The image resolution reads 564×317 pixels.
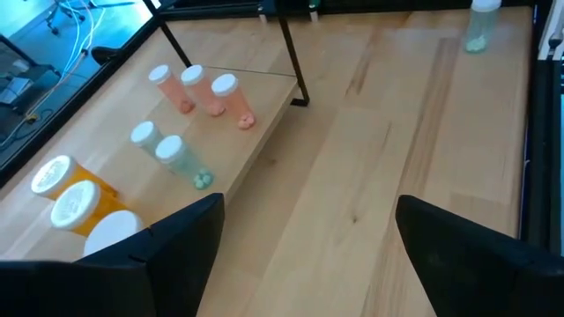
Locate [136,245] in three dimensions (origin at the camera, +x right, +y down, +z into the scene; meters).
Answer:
(-0.035, 0.020, 0.067)

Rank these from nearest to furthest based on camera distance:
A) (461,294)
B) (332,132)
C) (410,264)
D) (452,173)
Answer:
(461,294) → (410,264) → (452,173) → (332,132)

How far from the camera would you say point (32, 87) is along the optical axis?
270.1 cm

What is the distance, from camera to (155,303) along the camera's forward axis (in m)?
0.06

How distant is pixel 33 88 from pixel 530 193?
3672 mm

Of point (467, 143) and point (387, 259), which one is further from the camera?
point (467, 143)

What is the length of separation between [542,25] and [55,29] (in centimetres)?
485.7

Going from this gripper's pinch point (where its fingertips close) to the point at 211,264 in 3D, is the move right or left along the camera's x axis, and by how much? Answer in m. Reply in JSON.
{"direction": "left", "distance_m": 0.034}

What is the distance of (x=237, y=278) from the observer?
0.28 meters

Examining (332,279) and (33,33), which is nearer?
(332,279)

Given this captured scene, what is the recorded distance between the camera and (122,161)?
36.2cm

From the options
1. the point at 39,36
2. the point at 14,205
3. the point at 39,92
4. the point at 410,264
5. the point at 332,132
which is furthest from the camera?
the point at 39,36

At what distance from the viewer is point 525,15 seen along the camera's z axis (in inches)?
14.38

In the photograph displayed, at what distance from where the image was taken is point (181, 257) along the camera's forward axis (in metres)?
0.07

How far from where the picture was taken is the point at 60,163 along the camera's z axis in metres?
0.28

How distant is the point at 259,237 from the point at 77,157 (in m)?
0.38

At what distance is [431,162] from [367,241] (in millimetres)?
106

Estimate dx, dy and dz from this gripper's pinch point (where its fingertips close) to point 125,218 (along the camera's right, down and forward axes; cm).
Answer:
(-13.1, 2.5, 10.5)

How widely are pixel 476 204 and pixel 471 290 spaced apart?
224mm

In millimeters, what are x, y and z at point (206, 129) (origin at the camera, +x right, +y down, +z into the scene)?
(-95, -38, 348)

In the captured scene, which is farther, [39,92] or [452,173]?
[39,92]

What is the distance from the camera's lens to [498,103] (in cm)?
30.5

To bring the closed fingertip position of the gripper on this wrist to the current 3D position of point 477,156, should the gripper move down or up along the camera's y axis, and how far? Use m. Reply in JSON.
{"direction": "up", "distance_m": 0.024}

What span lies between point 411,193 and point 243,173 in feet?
0.56

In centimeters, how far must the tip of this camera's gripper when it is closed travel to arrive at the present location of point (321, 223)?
18.4

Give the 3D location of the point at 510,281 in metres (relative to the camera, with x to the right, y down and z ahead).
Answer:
(0.047, 0.025, 0.058)

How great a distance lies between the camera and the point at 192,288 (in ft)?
0.26
